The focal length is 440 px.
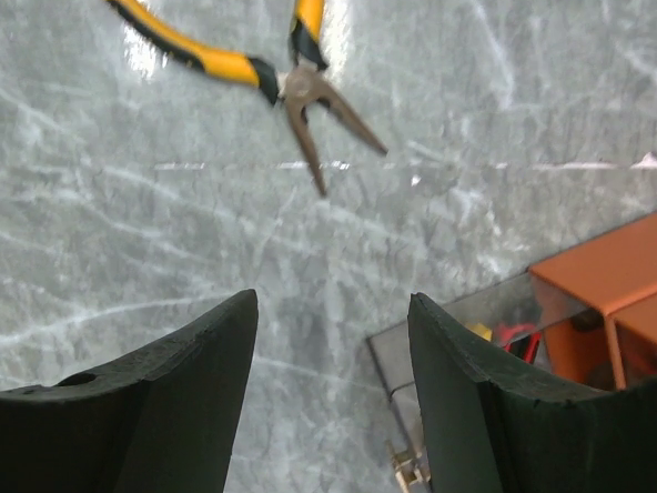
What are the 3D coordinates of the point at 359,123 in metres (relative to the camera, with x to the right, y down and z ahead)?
(0.017, -0.069, 0.245)

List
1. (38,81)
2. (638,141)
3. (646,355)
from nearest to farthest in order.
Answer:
(646,355) < (38,81) < (638,141)

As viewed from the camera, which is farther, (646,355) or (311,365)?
(311,365)

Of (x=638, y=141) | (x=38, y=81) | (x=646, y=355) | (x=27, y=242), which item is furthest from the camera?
(x=638, y=141)

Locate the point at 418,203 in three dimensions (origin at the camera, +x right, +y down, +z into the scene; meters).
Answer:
(0.055, -0.026, 0.265)

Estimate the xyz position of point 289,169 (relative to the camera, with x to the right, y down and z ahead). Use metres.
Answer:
(-0.022, -0.044, 0.249)

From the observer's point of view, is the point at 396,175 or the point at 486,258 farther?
the point at 486,258

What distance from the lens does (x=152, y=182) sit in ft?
0.794

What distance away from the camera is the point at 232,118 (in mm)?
238

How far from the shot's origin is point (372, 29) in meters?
0.235

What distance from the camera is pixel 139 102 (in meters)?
0.230

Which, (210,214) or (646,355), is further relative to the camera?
(210,214)

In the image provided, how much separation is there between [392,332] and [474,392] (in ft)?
0.698

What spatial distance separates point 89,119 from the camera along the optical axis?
22.9 centimetres

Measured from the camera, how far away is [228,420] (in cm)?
11.8

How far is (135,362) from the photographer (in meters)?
0.088

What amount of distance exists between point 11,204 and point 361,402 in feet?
0.783

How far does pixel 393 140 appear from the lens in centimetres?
25.2

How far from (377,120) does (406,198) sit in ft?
0.161

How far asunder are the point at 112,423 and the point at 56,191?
217mm

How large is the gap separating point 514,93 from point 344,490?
0.294 m

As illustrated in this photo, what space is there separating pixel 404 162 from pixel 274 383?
16.3 cm

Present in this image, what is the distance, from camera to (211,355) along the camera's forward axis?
0.103m
